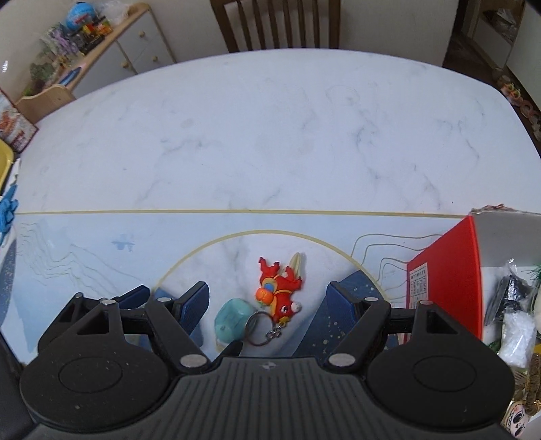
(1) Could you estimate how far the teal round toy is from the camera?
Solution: Depth: 7.6 inches.
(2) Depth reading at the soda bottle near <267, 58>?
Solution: I can't see the soda bottle here.
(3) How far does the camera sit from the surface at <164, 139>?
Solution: The camera is 12.3 inches from the surface at <164, 139>.
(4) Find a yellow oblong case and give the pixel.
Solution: I can't see the yellow oblong case here.
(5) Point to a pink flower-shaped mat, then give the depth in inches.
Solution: There isn't a pink flower-shaped mat in this view.
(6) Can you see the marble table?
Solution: Yes
